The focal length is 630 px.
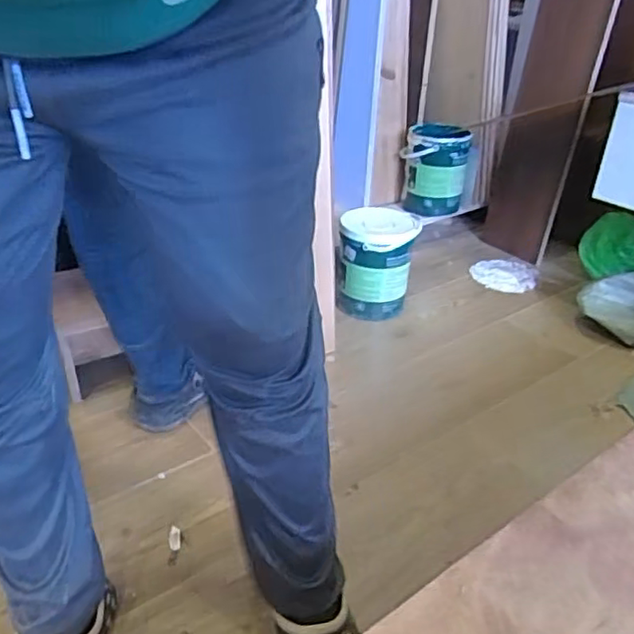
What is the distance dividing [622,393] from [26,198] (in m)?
1.186

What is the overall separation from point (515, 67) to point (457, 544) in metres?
1.440

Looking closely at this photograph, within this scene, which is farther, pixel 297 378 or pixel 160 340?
pixel 160 340

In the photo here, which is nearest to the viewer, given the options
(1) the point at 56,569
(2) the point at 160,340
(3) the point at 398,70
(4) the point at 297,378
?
(4) the point at 297,378

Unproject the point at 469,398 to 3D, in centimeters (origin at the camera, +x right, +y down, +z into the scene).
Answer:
(31.3, 16.9, 131.0)

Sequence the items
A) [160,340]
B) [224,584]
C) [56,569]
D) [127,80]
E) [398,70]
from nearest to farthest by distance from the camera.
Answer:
1. [127,80]
2. [56,569]
3. [224,584]
4. [160,340]
5. [398,70]

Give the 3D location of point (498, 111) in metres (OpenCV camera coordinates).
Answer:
(0.520, -0.594, 1.851)

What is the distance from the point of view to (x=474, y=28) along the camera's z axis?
5.736ft

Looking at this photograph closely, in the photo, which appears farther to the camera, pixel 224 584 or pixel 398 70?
pixel 398 70

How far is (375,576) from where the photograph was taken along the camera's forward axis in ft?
2.892

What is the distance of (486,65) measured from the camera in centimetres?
177.1

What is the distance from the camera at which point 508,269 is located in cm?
180.1

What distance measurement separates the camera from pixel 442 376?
137.7 centimetres

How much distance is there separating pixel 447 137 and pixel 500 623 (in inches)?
59.22

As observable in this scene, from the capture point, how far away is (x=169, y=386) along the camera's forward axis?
107.5 cm

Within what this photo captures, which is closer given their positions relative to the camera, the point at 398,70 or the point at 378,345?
the point at 378,345

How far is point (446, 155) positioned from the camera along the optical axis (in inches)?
69.81

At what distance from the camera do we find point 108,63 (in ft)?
1.424

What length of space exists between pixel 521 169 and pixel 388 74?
464 millimetres

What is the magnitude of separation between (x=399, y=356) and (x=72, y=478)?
2.850ft

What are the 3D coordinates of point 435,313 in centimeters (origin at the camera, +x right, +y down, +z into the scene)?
(29.4, -0.7, 158.1)

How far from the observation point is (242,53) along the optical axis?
18.26 inches

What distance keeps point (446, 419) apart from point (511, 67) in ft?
3.783
